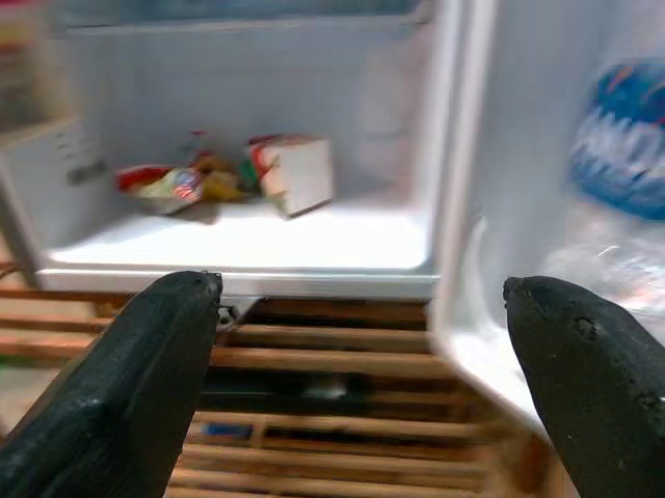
how far away is the surface at (219,267) from the camera in this shot 0.382 meters
the depth at the surface at (608,249)? 0.156 meters
Is the surface at (267,284) farther from the camera than the surface at (87,182)? Return a boolean. False
What distance separates the surface at (75,137) from the camera? 0.426 meters
